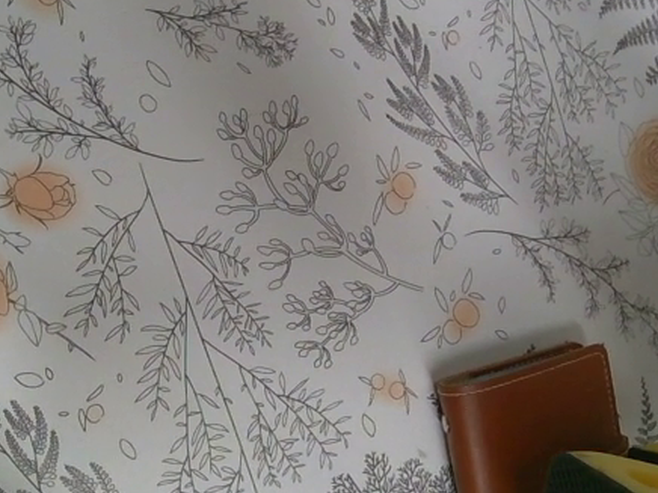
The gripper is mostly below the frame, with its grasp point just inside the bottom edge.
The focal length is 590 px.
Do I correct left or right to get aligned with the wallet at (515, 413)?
right

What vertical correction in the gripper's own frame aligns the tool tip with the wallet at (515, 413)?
72 mm down

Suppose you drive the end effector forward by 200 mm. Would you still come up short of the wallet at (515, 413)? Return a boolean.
false

